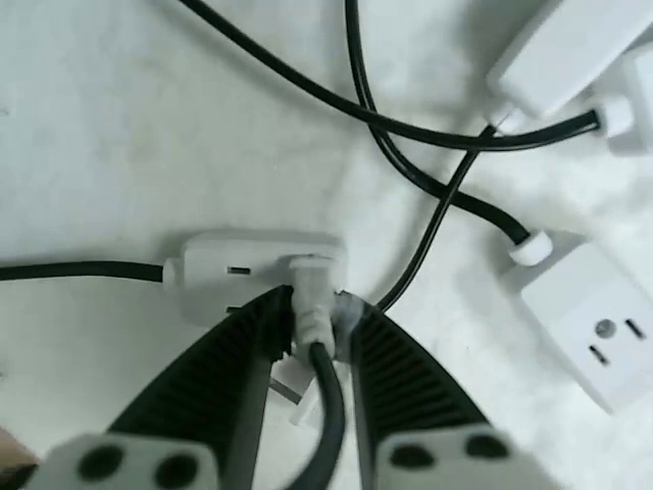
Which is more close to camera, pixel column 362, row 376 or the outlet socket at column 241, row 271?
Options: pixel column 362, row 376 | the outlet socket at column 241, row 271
pixel column 362, row 376

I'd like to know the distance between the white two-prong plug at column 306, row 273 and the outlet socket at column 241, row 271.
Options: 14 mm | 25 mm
25 mm

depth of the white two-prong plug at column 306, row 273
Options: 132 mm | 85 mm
132 mm

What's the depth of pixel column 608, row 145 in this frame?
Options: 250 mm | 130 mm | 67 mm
130 mm

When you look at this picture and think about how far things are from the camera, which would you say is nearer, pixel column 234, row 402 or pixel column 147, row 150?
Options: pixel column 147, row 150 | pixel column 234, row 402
pixel column 234, row 402

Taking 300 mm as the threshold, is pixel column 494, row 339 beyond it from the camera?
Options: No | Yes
No

